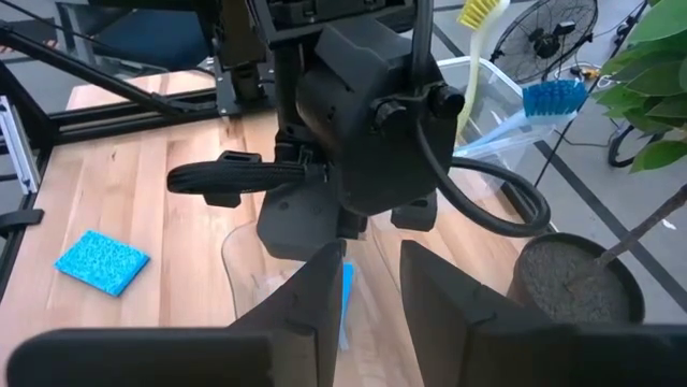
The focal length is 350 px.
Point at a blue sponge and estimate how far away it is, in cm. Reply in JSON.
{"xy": [101, 261], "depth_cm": 46.1}
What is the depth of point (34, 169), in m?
0.566
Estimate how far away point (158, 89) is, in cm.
71.1
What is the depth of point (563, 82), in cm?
40.9
